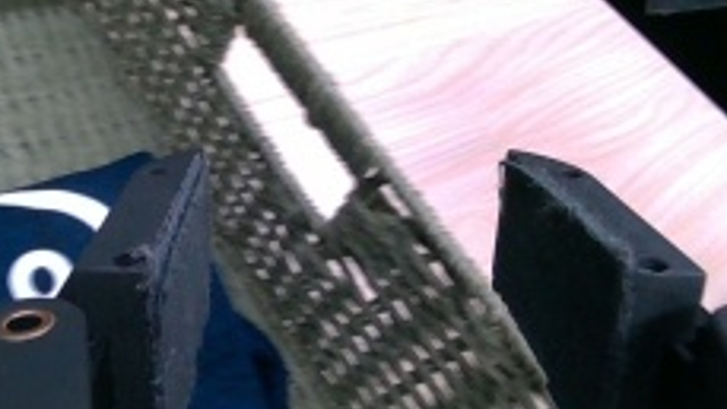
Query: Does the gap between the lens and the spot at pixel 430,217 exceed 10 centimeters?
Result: Yep.
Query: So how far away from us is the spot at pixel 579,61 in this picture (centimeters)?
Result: ~56.7 centimeters.
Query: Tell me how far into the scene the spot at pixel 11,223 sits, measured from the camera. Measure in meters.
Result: ~0.217 meters.
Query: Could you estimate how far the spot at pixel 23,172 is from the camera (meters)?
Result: ~0.288 meters.
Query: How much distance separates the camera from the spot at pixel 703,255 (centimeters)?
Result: ~48.3 centimeters.
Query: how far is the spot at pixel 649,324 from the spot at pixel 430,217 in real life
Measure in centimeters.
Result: ~13.7 centimeters.
